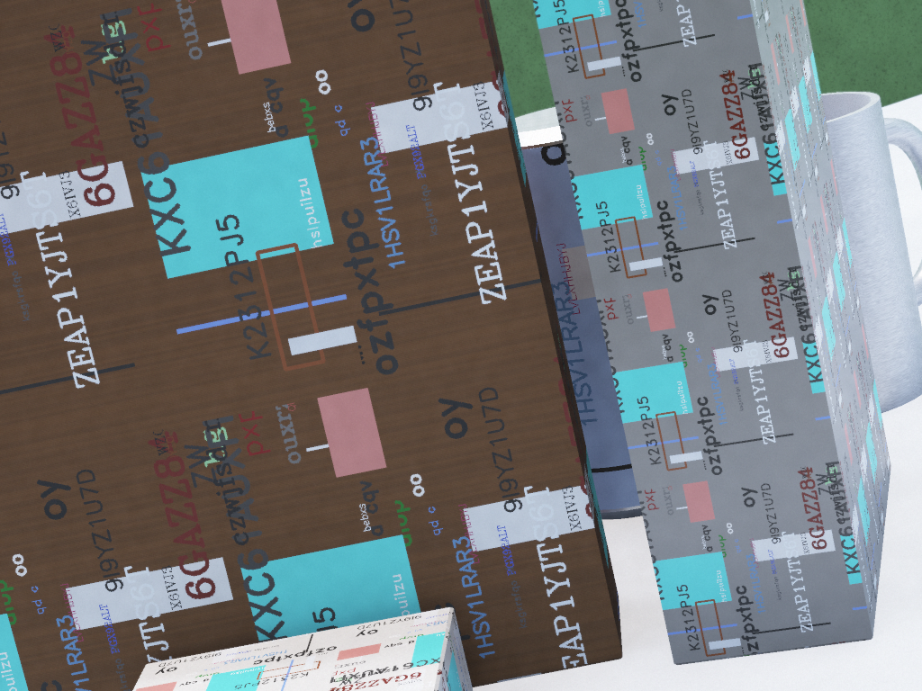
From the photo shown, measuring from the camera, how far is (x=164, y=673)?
702mm

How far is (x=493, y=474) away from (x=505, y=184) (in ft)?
0.269

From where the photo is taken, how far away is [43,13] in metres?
0.674

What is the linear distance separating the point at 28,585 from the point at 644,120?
0.220m

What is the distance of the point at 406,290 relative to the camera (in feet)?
2.258

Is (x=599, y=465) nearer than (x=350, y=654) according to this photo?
No

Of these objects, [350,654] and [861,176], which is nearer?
[350,654]

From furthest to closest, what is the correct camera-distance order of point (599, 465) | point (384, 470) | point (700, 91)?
point (599, 465)
point (384, 470)
point (700, 91)

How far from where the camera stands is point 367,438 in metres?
0.699

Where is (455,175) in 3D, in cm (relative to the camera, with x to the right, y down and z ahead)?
(-0.2, -4.6, 68.0)

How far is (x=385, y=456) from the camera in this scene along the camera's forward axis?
0.700 m

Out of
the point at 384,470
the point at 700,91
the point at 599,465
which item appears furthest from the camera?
the point at 599,465

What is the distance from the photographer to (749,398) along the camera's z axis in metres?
0.673

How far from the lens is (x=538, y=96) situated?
4379mm

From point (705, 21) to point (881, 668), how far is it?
177mm

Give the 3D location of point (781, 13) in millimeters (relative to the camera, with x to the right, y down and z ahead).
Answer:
(91, -95, 717)

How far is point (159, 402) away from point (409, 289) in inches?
3.04

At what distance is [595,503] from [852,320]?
105mm

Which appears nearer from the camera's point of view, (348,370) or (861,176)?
(348,370)

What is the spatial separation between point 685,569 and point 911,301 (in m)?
0.245

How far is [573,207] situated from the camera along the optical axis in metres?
0.808

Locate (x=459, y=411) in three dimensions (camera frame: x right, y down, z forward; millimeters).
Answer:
(0, 18, 696)

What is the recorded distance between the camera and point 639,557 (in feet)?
2.608
